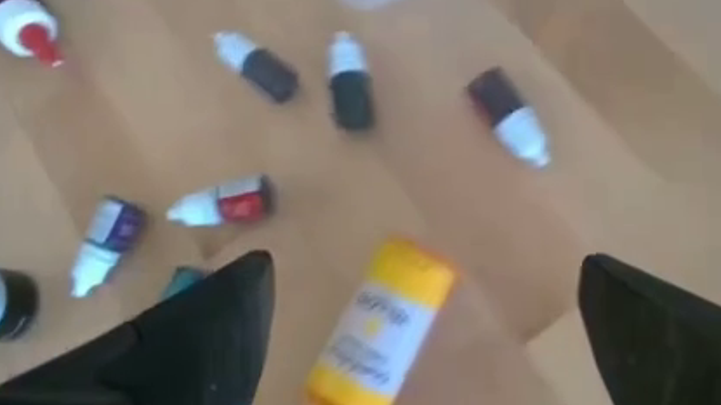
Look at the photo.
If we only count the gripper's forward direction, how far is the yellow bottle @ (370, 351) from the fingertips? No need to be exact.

The fingertips would draw even with the yellow bottle @ (370, 351) after a forward move of 8 centimetres.

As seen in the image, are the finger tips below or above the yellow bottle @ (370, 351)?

The finger tips appear above the yellow bottle @ (370, 351) in the image.

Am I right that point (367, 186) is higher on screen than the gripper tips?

Yes.

